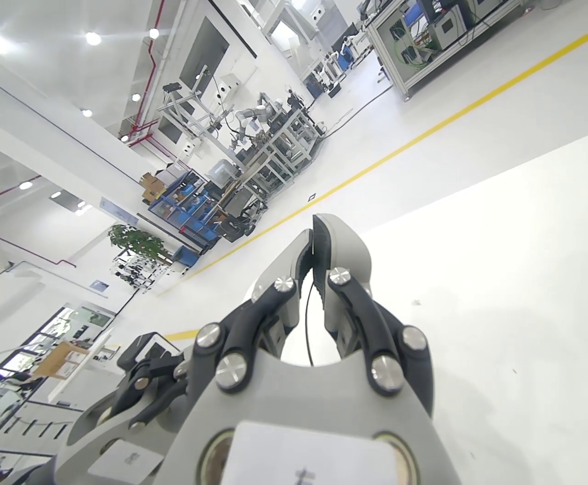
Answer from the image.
pixel column 126, row 83 distance from viewpoint: 5.7 metres
direct distance pixel column 296, row 359–pixel column 220, row 276: 3.2 metres
nearer to lens (pixel column 220, row 276 / pixel column 296, row 359): pixel column 296, row 359
distance to pixel column 90, row 327 minus distance to pixel column 419, row 118: 3.4 metres
further back: pixel column 409, row 19 or pixel column 183, row 317: pixel column 183, row 317
3D dist pixel column 419, row 118 to pixel column 126, row 83: 7.8 metres
